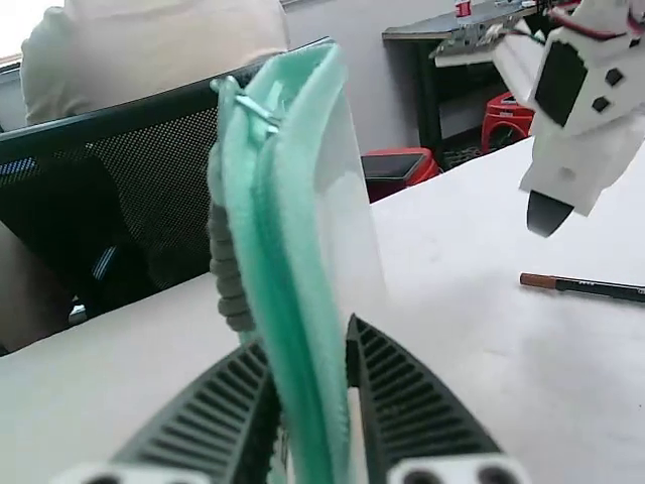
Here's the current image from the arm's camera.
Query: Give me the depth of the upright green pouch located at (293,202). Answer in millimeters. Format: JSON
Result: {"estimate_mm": 102}
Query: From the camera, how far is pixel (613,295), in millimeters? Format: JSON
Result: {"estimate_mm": 318}
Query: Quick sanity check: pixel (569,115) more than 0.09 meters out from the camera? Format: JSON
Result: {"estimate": true}
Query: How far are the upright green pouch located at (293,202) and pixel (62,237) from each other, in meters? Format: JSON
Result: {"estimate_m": 0.598}
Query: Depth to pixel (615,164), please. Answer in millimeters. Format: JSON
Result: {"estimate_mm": 233}
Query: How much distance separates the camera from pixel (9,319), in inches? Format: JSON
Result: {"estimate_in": 38.2}
